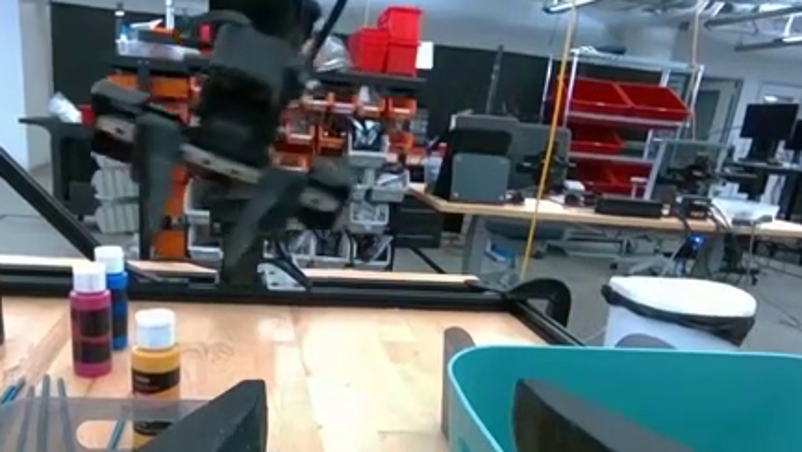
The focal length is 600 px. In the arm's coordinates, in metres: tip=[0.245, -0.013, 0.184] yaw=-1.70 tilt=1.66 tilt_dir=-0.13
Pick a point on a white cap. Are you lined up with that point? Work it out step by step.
White cap: at (152, 321)
Spot straight below the gripper: below the picture
Gap right in the picture ≈ -0.132 m
Gap up in the picture ≈ 0.307 m
Picture right, in the arm's axes = (cos(yaw), sin(yaw)) = (cos(-1.70), sin(-1.70)) = (-0.129, -0.992)
Picture up, in the arm's axes = (-sin(yaw), cos(yaw)) = (0.992, -0.129)
Move = gap right * picture right + gap up * picture up = -0.132 * (-0.129, -0.992) + 0.307 * (0.992, -0.129) = (0.322, 0.091) m
Goal = tip + move = (0.245, -0.013) + (0.322, 0.091) = (0.567, 0.078) m
Distance to move = sqrt(0.322^2 + 0.091^2) = 0.335 m
Lined up (within 0.02 m)? 0.335 >= 0.02, so no
